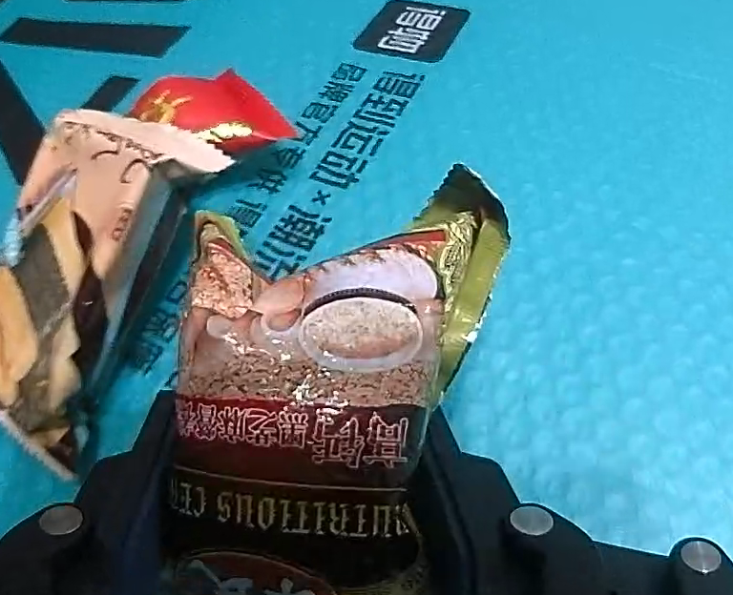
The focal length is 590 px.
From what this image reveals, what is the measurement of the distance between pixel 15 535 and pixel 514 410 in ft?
0.35

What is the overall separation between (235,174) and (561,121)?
0.361 feet

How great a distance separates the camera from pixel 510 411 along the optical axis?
135 mm

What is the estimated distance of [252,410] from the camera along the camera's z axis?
0.09 m

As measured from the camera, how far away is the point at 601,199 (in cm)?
15.9

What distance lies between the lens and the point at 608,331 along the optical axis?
0.14 meters

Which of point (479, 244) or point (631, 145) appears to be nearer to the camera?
point (479, 244)

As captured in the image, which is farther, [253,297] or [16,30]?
[16,30]

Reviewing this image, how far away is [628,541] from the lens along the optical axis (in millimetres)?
114

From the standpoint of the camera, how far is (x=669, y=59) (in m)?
0.18

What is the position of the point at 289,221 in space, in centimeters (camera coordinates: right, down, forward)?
(-2.3, -2.3, 17.7)

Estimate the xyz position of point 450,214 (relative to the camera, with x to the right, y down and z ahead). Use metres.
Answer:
(0.016, -0.015, 0.106)

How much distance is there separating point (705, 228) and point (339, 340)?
0.390 feet

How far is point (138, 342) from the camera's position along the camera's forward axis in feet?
0.54

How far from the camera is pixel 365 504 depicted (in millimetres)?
84

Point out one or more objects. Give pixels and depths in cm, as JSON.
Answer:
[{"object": "brown-and-gold foil cereal packet", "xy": [329, 357], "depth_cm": 8.8}, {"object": "table", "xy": [691, 223], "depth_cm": 14.8}]

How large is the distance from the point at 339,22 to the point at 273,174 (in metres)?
0.09

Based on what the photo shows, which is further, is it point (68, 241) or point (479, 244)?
point (68, 241)
